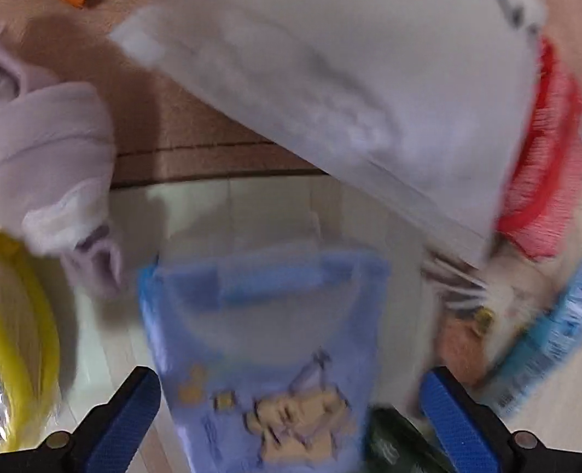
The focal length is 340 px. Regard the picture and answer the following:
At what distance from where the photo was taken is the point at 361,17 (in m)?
0.090

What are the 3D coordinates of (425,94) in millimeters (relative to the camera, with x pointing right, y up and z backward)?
(45, 48, -99)

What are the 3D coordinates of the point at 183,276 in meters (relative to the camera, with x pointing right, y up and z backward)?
(-0.029, -0.010, -0.087)

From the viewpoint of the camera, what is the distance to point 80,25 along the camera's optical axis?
70 millimetres

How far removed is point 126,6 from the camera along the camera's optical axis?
7.2 centimetres

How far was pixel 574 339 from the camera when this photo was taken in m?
0.145

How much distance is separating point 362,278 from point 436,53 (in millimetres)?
84

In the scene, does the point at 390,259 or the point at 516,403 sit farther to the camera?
the point at 516,403

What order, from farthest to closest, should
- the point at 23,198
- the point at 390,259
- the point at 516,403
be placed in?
the point at 516,403 → the point at 390,259 → the point at 23,198

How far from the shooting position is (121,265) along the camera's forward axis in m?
0.086

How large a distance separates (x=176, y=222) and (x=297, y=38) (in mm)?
64

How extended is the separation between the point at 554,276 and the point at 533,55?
112mm

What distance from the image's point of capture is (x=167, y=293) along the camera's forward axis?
86 mm

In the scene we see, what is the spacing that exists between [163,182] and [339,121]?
5.3cm

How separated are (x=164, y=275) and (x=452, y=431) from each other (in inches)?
3.56

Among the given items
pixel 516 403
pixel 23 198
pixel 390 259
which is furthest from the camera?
pixel 516 403

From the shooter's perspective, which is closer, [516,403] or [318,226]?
[318,226]

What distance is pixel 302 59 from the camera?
0.288 feet

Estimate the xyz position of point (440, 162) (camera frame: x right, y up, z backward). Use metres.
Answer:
(0.050, 0.026, -0.104)

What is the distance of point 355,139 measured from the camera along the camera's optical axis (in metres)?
0.096

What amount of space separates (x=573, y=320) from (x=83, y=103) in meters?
0.252

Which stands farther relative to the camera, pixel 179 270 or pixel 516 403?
pixel 516 403

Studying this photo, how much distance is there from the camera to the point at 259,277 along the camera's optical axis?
95 millimetres
